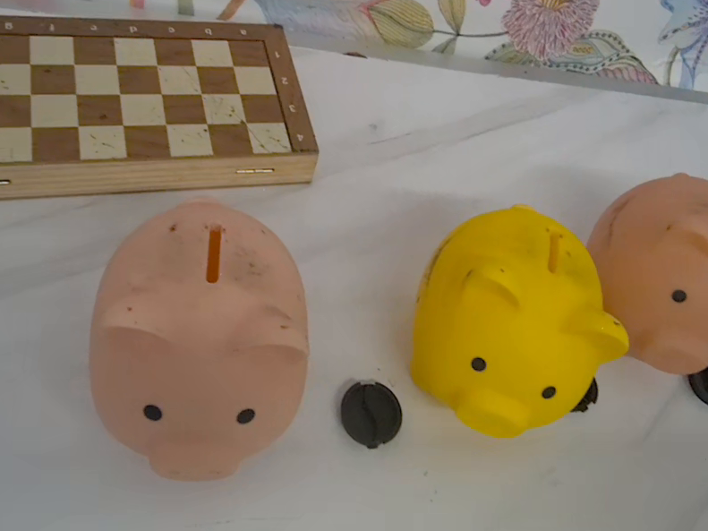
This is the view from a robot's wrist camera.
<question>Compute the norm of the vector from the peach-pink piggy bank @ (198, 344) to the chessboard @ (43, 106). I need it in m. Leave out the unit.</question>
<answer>0.217</answer>
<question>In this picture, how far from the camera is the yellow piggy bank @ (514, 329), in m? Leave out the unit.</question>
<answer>0.282</answer>
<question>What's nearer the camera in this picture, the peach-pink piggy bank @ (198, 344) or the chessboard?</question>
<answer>peach-pink piggy bank</answer>
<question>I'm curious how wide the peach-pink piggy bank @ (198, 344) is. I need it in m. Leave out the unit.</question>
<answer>0.084</answer>
